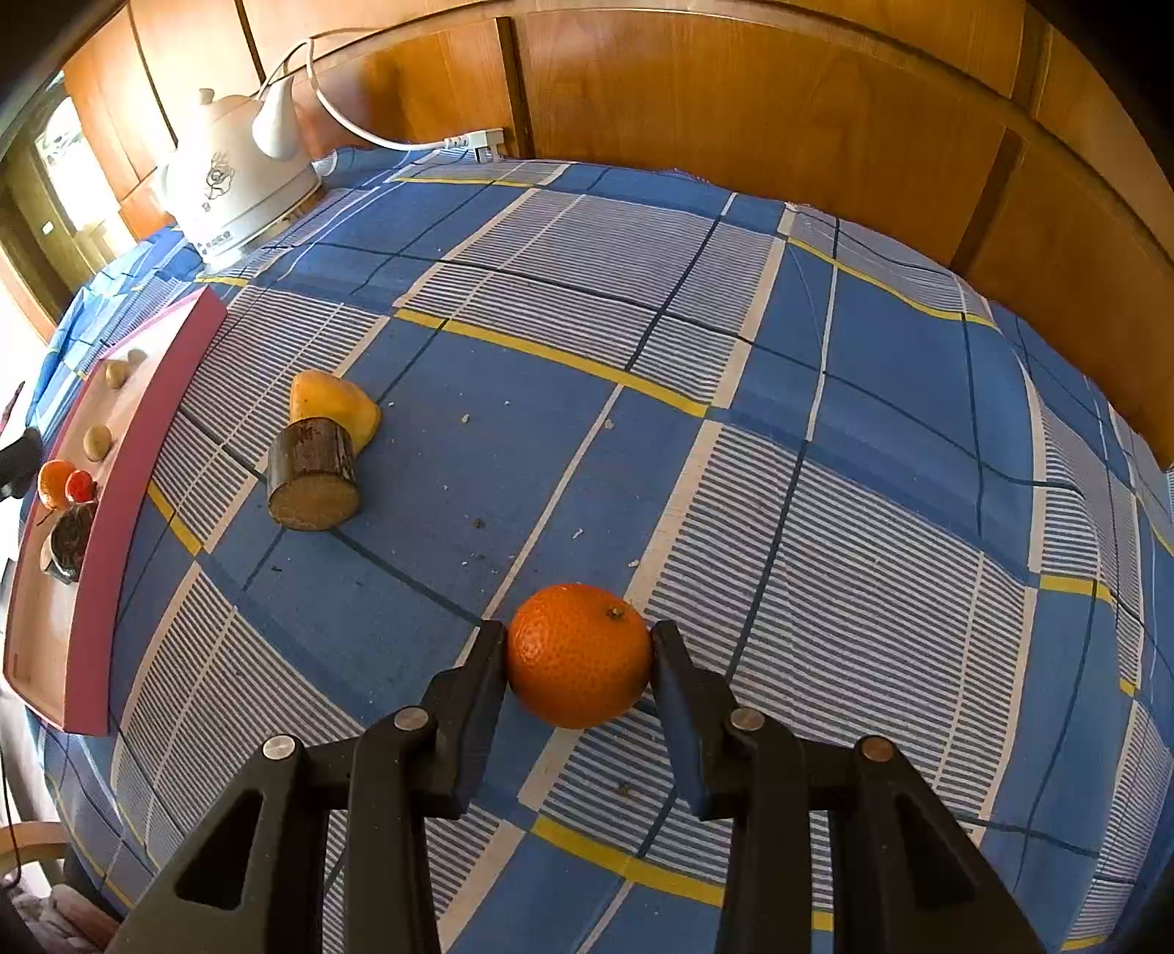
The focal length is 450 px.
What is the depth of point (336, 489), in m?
0.14
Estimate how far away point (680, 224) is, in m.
0.23
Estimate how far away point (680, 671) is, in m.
0.10
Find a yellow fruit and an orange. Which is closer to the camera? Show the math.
Yellow fruit: pixel (315, 392), depth ≈ 15.3 cm
Orange: pixel (577, 647), depth ≈ 10.1 cm
Depths: 10.1 < 15.3
Closer to the camera: orange
